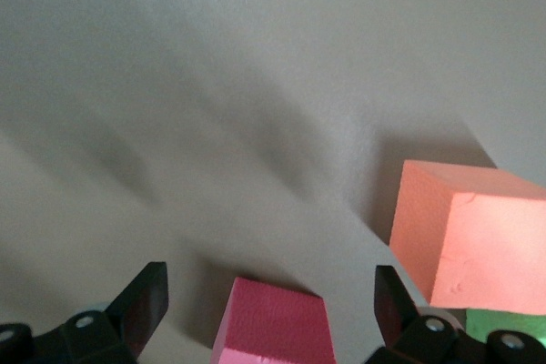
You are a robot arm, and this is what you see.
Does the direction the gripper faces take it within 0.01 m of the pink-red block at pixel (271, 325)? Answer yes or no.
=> No
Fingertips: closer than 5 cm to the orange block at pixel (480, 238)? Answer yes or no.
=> No
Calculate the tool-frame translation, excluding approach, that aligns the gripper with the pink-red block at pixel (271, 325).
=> Go 2 mm to the left and 36 mm down.
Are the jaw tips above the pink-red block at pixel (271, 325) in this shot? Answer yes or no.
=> Yes.
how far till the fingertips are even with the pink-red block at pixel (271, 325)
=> That'd be 24 mm.
